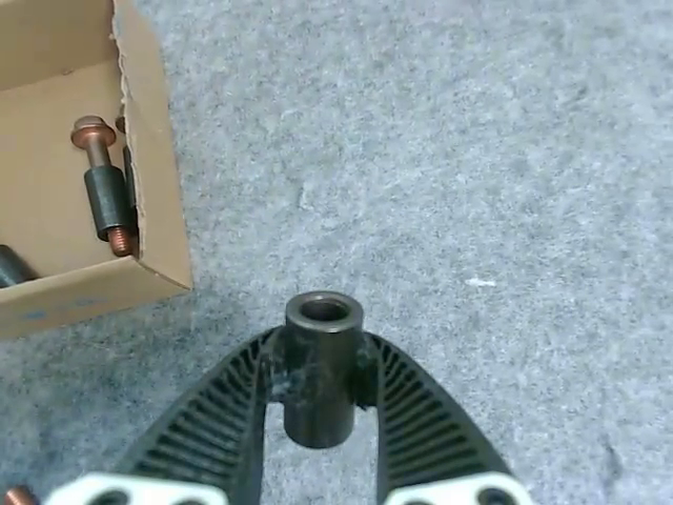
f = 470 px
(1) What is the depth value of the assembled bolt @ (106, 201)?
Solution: 225 mm.
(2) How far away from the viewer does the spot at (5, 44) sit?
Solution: 242 mm.
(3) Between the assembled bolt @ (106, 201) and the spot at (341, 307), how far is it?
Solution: 164 mm.
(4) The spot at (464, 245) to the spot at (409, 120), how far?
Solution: 69 mm.
